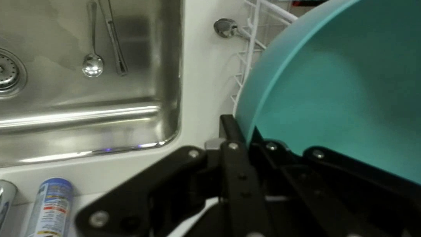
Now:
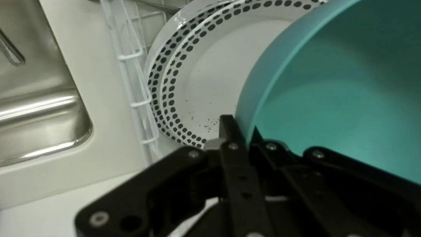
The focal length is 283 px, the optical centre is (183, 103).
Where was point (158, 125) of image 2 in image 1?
hidden
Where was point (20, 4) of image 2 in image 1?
[141, 29]
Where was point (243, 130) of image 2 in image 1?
on the gripper
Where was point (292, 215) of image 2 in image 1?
on the gripper
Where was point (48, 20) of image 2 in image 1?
[184, 45]
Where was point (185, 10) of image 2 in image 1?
hidden
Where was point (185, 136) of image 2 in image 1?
hidden
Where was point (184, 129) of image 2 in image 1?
hidden
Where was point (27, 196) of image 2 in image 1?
[109, 185]
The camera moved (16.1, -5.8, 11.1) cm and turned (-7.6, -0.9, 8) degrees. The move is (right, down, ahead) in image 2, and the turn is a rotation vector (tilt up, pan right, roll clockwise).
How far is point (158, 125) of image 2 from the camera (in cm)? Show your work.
In image 1: hidden, so can't triangulate
Estimated depth ~ 43.4 cm
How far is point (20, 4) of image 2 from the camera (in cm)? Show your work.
In image 1: (141, 29)
Lens distortion: small
Without the rotation = (141, 29) rotated by (7.6, 0.9, -8) degrees = (131, -6)
Parallax in x = 131 - 20 = 111 px
Pixels from centre = 131 - 183 = -52 px
Depth = (focal length * move right - pixels from centre * move ahead) / parallax = (283 * 16.1 - (-52) * 11.1) / 111 = (4556.3 - (-577.2)) / 111 = 5133.5 / 111 = 46.2 cm
